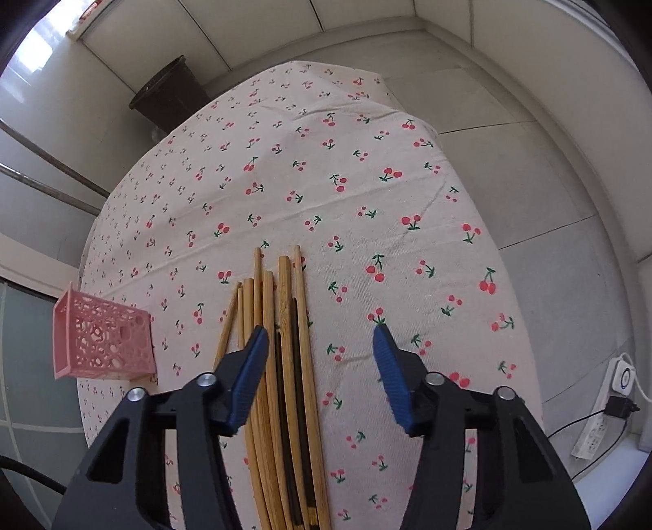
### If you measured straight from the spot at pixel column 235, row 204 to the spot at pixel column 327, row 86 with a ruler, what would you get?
164 millimetres

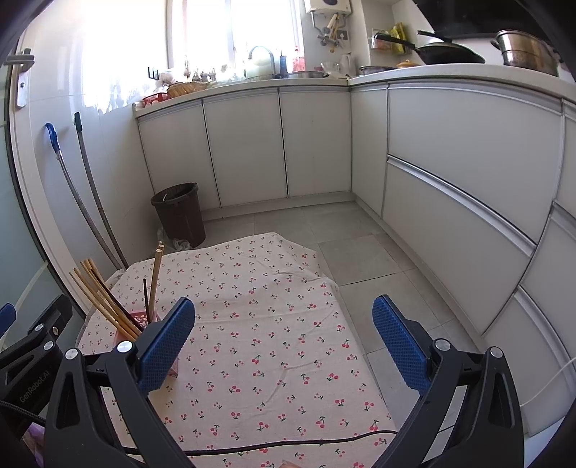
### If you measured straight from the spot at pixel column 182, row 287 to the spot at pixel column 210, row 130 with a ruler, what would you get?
899 millimetres

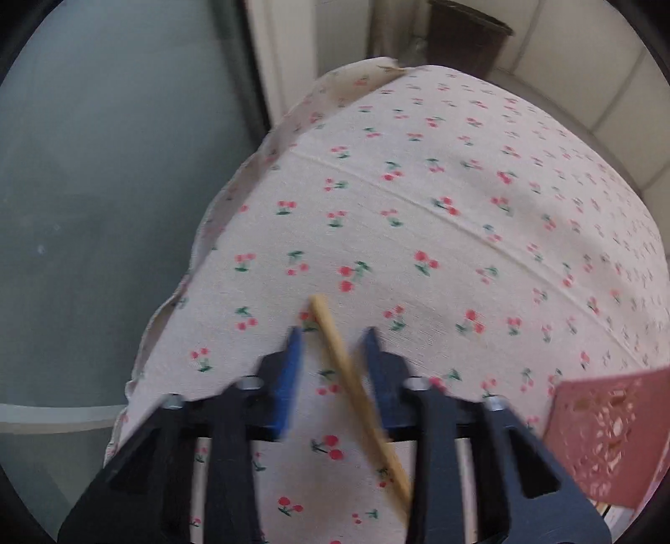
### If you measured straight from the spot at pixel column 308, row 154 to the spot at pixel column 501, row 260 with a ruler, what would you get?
144 millimetres

